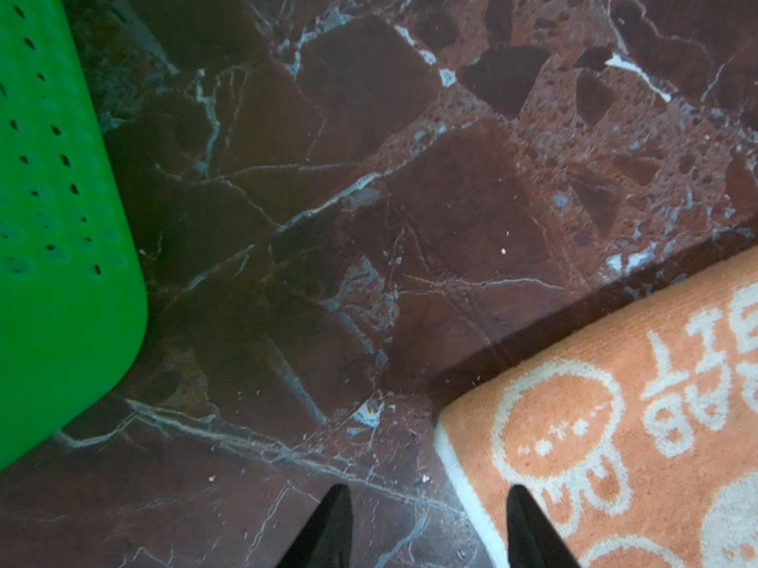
1. Is the green basket at [28, 276] most distant from the left or right edge of the photo?
right
2. Where should a highlight box go to cover the towel at [725, 439], left or right?
right
